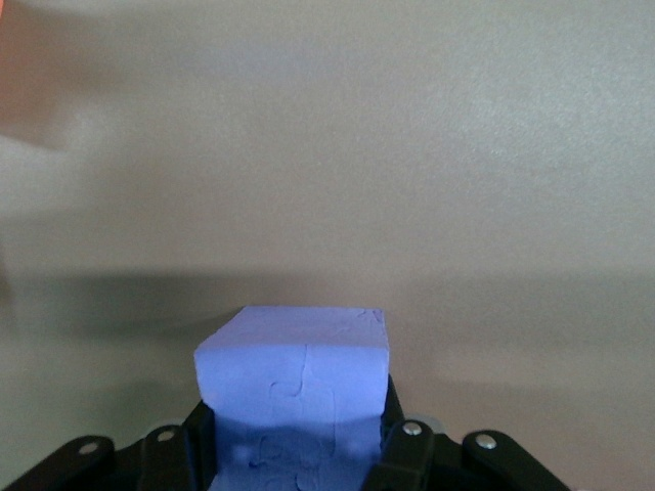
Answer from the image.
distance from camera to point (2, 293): 0.198 metres
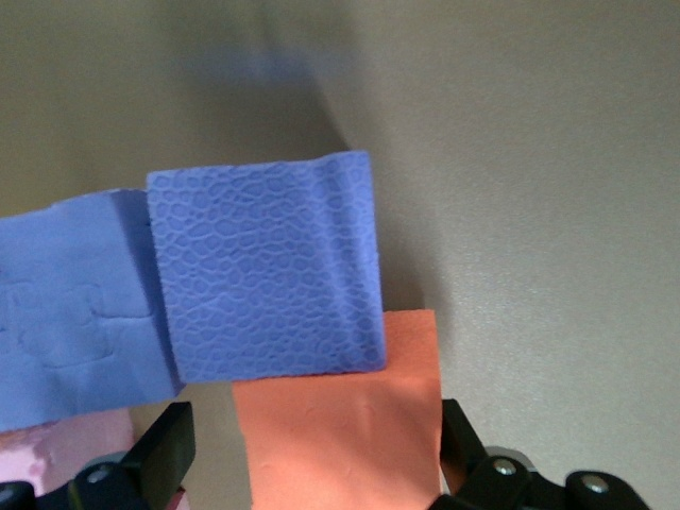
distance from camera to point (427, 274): 0.169 metres
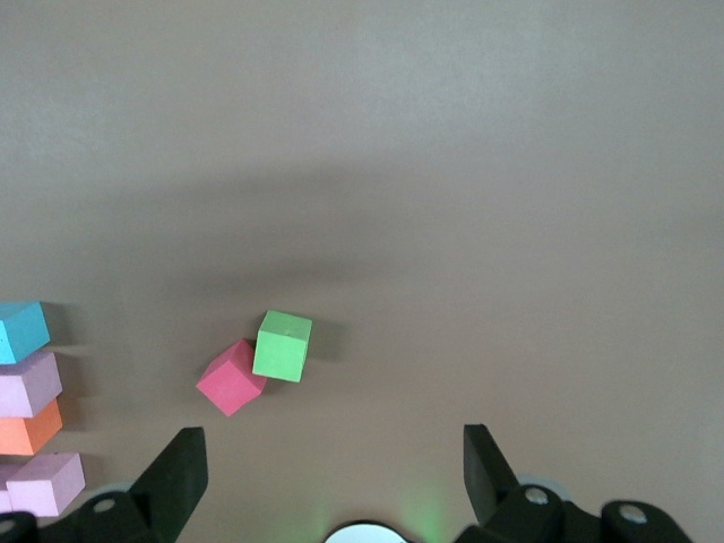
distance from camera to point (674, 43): 0.467 metres
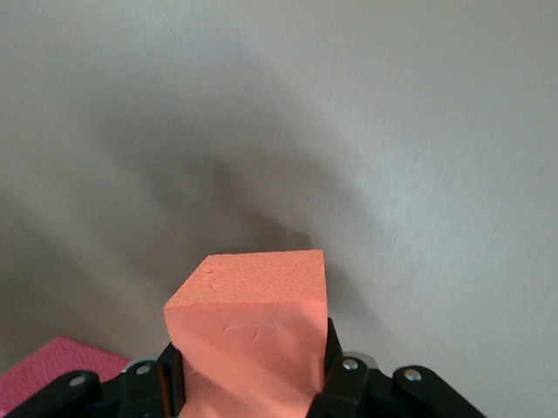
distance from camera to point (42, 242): 0.208 metres
